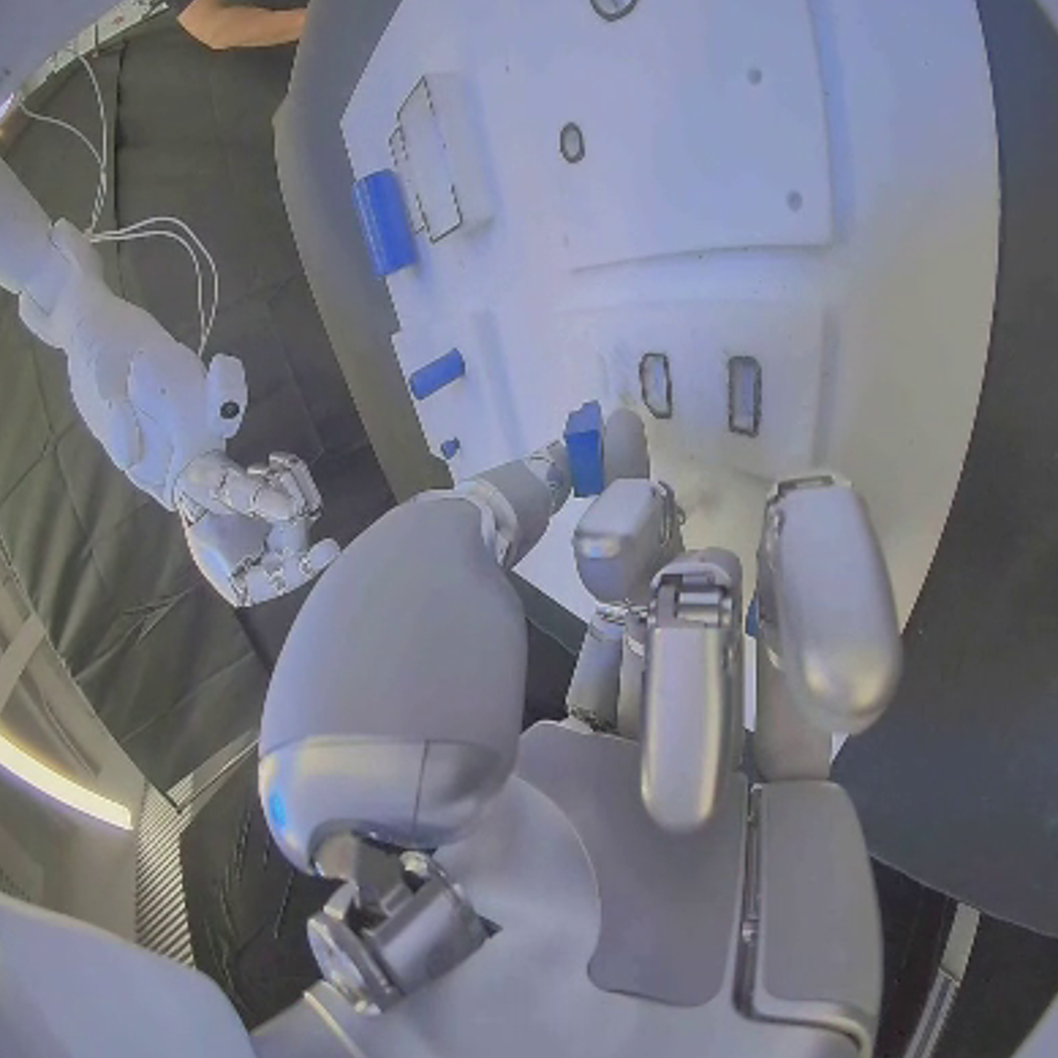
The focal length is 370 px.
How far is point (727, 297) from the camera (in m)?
0.111
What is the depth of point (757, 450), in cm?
12.3
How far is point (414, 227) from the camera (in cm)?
20.2
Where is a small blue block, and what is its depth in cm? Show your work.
Pixel: (382, 208)
Opposite edges: (373, 175), (396, 270)
Span in pixels = √((396 − 373)² + (270 − 175)²) = 98 px
Physical span ≈ 5.9 cm
Depth = focal length × physical span / span in pixels = 370 × 5.9 / 98 = 22.3 cm
